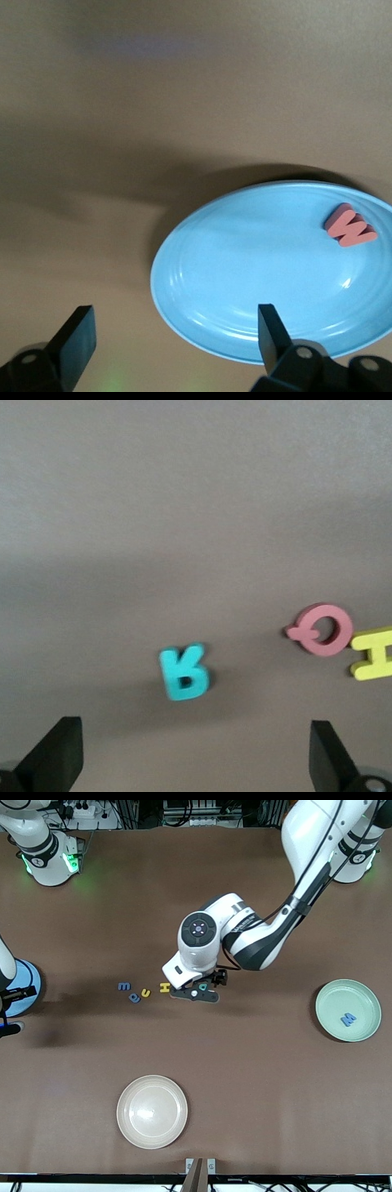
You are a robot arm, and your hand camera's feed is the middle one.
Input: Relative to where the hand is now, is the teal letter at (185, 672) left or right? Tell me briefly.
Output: left
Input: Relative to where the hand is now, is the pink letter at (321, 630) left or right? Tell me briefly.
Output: right
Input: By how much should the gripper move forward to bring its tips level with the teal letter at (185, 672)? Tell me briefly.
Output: 7.2 cm or so.
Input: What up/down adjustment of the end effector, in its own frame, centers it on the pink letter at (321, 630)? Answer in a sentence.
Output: Offset is 3.3 cm up.
